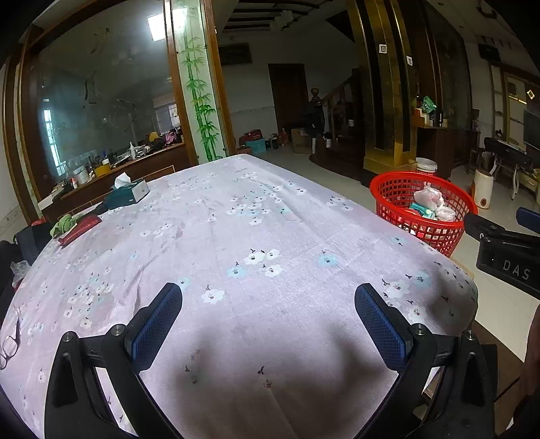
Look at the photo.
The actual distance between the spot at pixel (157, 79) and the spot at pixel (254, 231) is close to 130.9 cm.
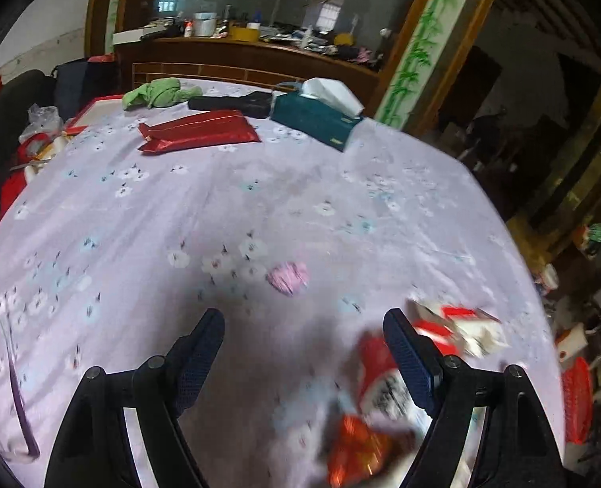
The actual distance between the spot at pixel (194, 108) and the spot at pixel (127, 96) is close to 13.7 cm.
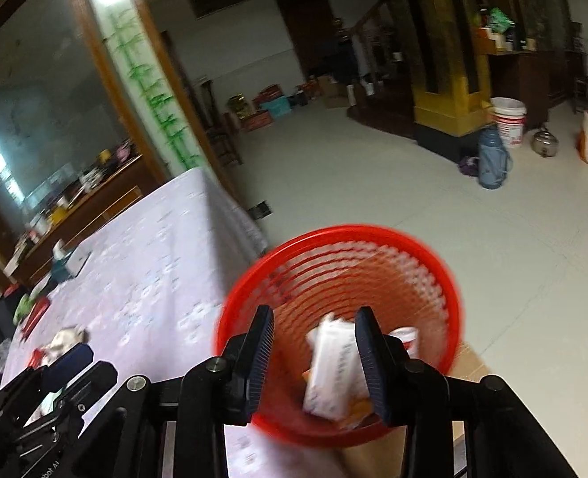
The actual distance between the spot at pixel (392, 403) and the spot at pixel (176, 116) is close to 140.4 cm.
